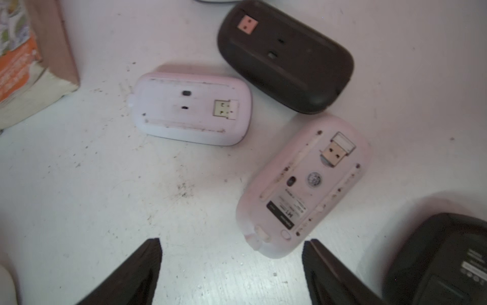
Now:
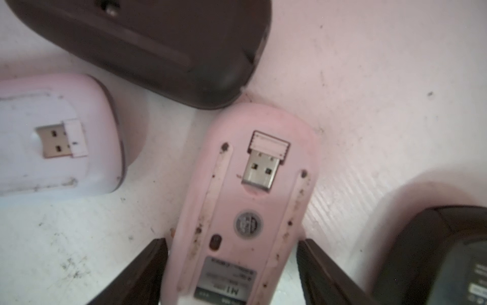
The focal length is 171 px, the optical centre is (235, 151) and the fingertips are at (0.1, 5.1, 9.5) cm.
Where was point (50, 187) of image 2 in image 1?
[210, 131]
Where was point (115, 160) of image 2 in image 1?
[245, 126]
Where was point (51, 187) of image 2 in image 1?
[211, 131]
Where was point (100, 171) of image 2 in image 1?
[238, 129]
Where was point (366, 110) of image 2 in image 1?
[403, 139]
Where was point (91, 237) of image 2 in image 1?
[202, 173]
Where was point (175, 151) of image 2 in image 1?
[270, 134]
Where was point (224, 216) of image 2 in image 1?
[303, 168]
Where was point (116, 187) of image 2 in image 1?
[237, 142]
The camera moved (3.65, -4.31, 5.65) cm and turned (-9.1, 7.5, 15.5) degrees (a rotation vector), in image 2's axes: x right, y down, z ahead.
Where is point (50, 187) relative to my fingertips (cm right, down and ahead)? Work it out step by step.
Same point in image 1: (210, 131)
Lens distortion: small
With the camera's turn undone = (210, 131) rotated by (9.1, -7.5, -15.5) degrees = (177, 113)
Disparity in x = 177 - 50 = 127 px
Pixels from centre = 177 - 235 = -58 px
Depth = (focal length · move right - pixels from centre · move ahead) / disparity = (171 · 3.65 - (-58) · 5.65) / 127 = (624.15 - (-327.7)) / 127 = 951.85 / 127 = 7.5 cm
Right of the camera = (x - centre x) · depth / focal length = (50 - 235) · 7.5 / 171 = -8.1 cm
Down from the camera = (y - centre y) · depth / focal length = (187 - 151) · 7.5 / 171 = 1.6 cm
Offset = (right, down, depth) - fingertips = (-8.1, 1.6, 7.5) - (0.1, 5.1, 9.5) = (-8.2, -3.5, -2.0) cm
Is that point where the fingertips would close? no
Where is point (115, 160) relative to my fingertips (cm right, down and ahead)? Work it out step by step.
Same point in image 1: (245, 126)
Lens distortion: small
With the camera's turn undone = (245, 126) rotated by (9.1, -7.5, -15.5) degrees = (212, 99)
Disparity in x = 212 - 115 = 97 px
Pixels from centre = 212 - 235 = -23 px
Depth = (focal length · move right - pixels from centre · move ahead) / disparity = (171 · 3.65 - (-23) · 5.65) / 97 = (624.15 - (-129.95)) / 97 = 754.1 / 97 = 7.8 cm
Right of the camera = (x - centre x) · depth / focal length = (115 - 235) · 7.8 / 171 = -5.5 cm
Down from the camera = (y - centre y) · depth / focal length = (160 - 151) · 7.8 / 171 = 0.4 cm
Offset = (right, down, depth) - fingertips = (-5.5, 0.4, 7.8) - (0.1, 5.1, 9.5) = (-5.6, -4.7, -1.7) cm
Is that point where the fingertips would close? no
